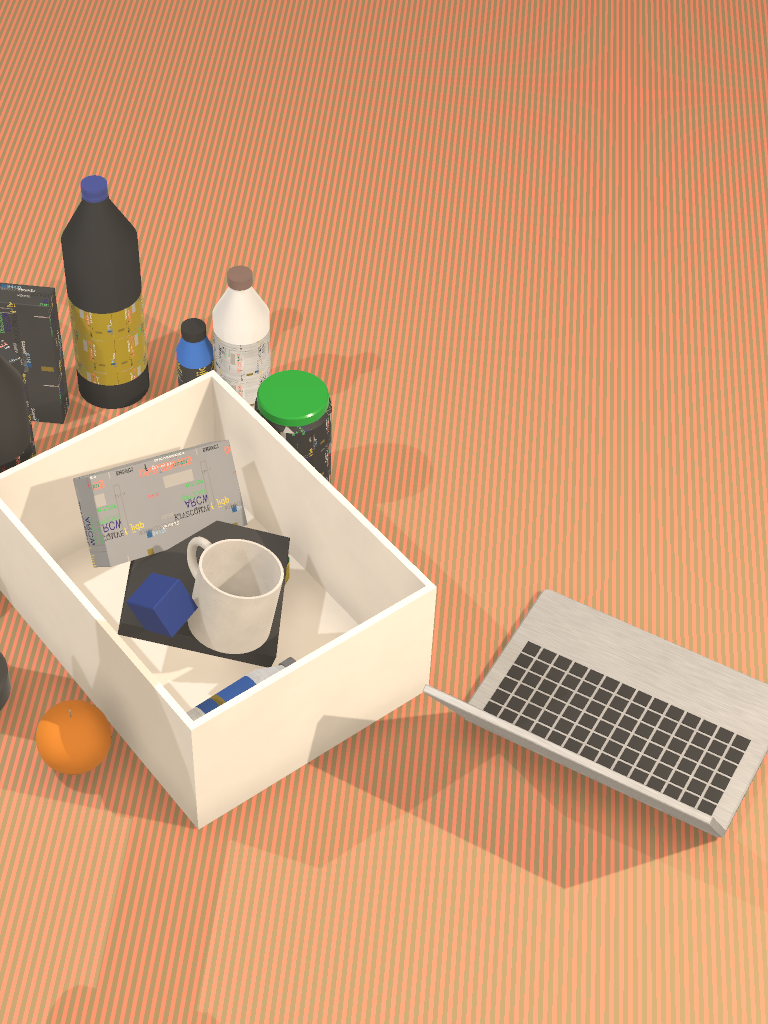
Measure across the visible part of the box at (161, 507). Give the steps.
True size ≈ 9.9 cm
Edge pixels: (148, 458), (172, 546)
Apparent size = √((172 − 148)² + (546 − 458)²) = 91 px
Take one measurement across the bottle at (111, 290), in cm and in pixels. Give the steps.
True size ≈ 8.6 cm
Edge pixels: (67, 295), (141, 288)
Apparent size = √((141 − 67)² + (295 − 288)²) = 74 px
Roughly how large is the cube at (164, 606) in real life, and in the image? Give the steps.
True size ≈ 5.8 cm
Edge pixels: (141, 585), (183, 623)
Apparent size = √((183 − 141)² + (623 − 585)²) = 57 px
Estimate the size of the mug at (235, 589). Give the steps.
True size ≈ 11.9 cm
Edge pixels: (235, 539), (235, 653)
Apparent size = 653 − 539 = 114 px
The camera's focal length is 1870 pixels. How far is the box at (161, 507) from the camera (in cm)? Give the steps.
Depth = focal length × true size ÷ apparent size = 1870 × 9.9 ÷ 91 = 203.4 cm
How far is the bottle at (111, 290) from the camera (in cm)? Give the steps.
Depth = focal length × true size ÷ apparent size = 1870 × 8.6 ÷ 74 = 217.3 cm
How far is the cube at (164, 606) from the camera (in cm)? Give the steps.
Depth = focal length × true size ÷ apparent size = 1870 × 5.8 ÷ 57 = 190.3 cm
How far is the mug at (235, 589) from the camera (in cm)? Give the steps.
Depth = focal length × true size ÷ apparent size = 1870 × 11.9 ÷ 114 = 195.2 cm
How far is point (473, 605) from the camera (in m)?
2.109
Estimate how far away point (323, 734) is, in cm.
194.0
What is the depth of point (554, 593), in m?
2.109
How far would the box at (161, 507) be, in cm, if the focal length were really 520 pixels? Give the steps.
Depth = focal length × true size ÷ apparent size = 520 × 9.9 ÷ 91 = 56.6 cm
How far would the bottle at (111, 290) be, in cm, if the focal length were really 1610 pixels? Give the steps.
Depth = focal length × true size ÷ apparent size = 1610 × 8.6 ÷ 74 = 187.1 cm
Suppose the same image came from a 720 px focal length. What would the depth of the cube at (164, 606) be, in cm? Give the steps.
Depth = focal length × true size ÷ apparent size = 720 × 5.8 ÷ 57 = 73.3 cm
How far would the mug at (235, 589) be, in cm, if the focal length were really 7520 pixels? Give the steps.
Depth = focal length × true size ÷ apparent size = 7520 × 11.9 ÷ 114 = 785.0 cm
